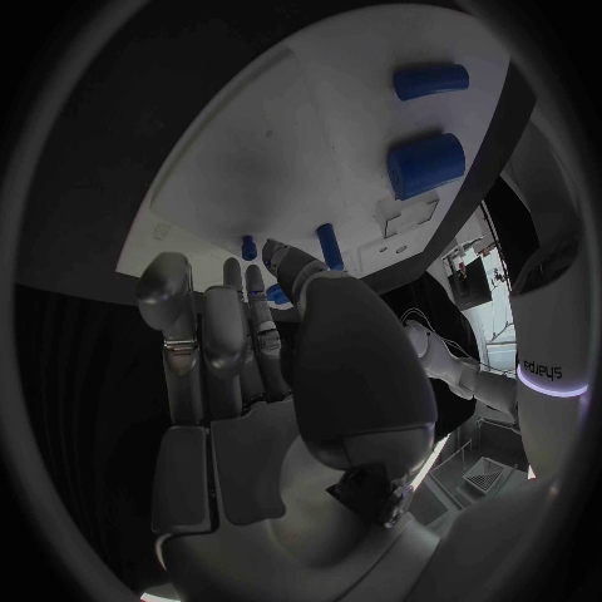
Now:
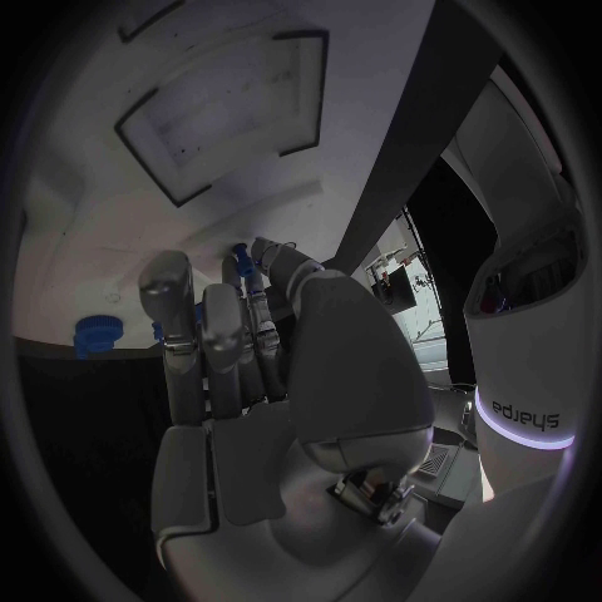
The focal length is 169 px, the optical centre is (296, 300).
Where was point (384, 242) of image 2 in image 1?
[461, 233]
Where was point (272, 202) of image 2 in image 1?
[404, 231]
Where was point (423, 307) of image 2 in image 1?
[500, 305]
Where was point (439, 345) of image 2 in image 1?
[512, 351]
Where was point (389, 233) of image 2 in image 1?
[467, 225]
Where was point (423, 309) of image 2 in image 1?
[500, 306]
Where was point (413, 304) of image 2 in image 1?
[488, 299]
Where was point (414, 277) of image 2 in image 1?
[493, 270]
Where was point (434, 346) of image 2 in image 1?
[509, 352]
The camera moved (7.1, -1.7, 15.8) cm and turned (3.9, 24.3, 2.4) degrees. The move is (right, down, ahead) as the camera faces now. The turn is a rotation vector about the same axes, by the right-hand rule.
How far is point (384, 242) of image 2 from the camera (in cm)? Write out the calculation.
Same point in image 1: (461, 233)
Lens distortion: too large to triangulate
Depth by eye ≈ 147.4 cm
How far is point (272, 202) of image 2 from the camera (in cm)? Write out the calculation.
Same point in image 1: (404, 231)
Lens distortion: too large to triangulate
Depth by eye ≈ 10.8 cm
